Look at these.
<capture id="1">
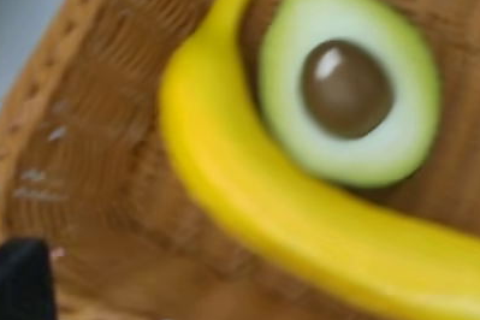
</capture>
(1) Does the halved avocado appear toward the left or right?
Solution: right
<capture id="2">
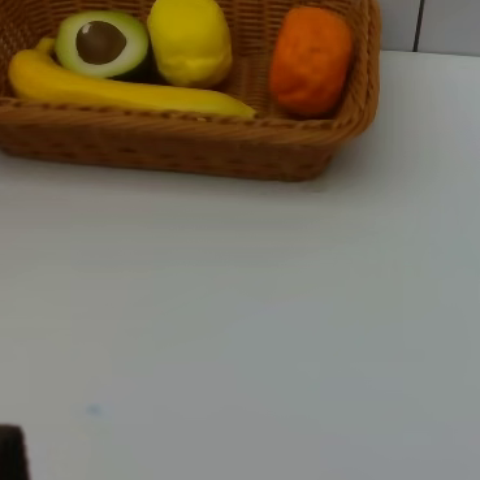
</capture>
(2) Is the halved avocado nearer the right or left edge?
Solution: left
